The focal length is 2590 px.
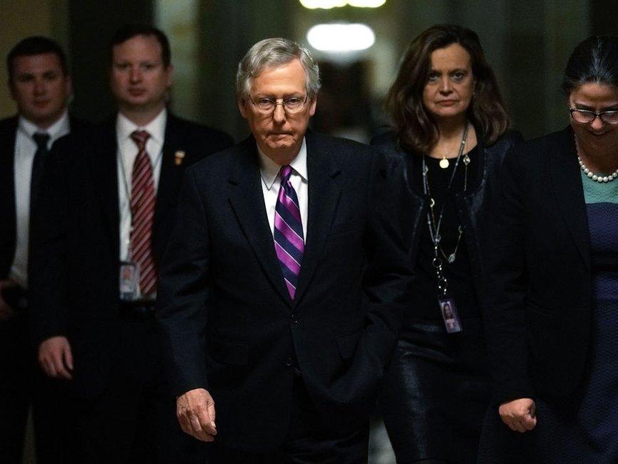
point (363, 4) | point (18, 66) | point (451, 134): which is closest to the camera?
point (451, 134)

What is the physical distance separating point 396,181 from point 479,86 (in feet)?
1.82

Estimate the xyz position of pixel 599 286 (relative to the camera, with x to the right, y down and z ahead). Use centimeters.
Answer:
(86, 16, 763)

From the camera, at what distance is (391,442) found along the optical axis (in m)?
9.42

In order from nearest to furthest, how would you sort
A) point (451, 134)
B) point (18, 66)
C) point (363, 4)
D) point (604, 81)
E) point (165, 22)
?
point (604, 81) < point (451, 134) < point (18, 66) < point (165, 22) < point (363, 4)

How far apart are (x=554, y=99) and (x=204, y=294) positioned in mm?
9607

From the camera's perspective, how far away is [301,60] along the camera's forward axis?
7666 millimetres

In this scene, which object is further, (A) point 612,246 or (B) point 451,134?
(B) point 451,134

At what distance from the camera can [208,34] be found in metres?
17.0

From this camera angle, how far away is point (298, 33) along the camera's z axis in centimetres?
1812

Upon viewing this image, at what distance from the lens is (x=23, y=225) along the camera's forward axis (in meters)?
11.2

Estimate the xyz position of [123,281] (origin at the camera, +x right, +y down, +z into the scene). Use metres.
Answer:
(-0.72, 0.19, 10.09)

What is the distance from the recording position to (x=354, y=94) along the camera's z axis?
60.0 feet

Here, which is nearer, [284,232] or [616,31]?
[284,232]

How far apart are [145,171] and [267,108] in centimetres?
275

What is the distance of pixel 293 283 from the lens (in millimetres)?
7689

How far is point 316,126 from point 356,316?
9948mm

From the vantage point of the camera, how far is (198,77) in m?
17.3

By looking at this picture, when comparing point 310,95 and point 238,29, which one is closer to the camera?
point 310,95

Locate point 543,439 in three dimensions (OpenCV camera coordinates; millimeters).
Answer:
(719, 636, 7936)

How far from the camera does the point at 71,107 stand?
1459 centimetres

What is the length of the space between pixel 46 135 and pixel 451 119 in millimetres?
2320

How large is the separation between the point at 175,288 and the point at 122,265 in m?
2.32
